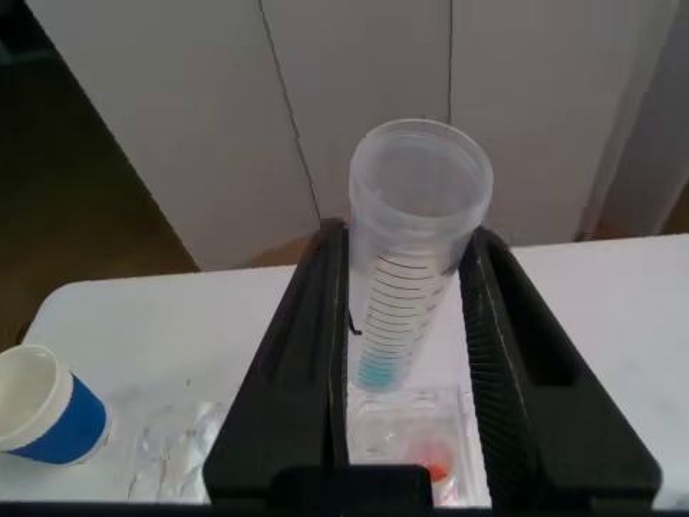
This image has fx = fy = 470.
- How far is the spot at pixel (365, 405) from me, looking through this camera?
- 357mm
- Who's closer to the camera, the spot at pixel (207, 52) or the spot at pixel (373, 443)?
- the spot at pixel (373, 443)
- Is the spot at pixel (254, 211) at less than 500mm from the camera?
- no
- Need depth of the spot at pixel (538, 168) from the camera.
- 1073mm
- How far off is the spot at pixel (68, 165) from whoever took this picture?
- 1967mm
